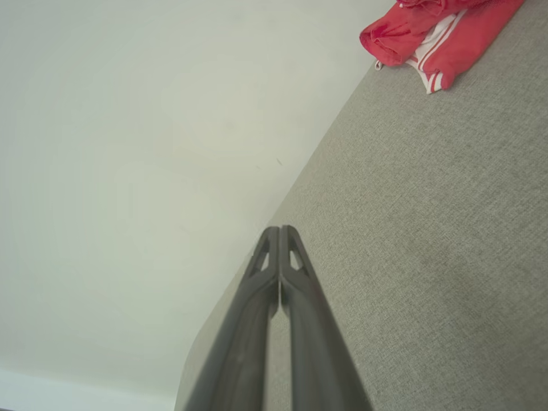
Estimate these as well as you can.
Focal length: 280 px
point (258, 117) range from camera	585 mm
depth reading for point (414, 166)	227 mm
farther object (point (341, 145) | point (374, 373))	point (341, 145)
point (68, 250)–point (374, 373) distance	809 mm
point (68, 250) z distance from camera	724 mm
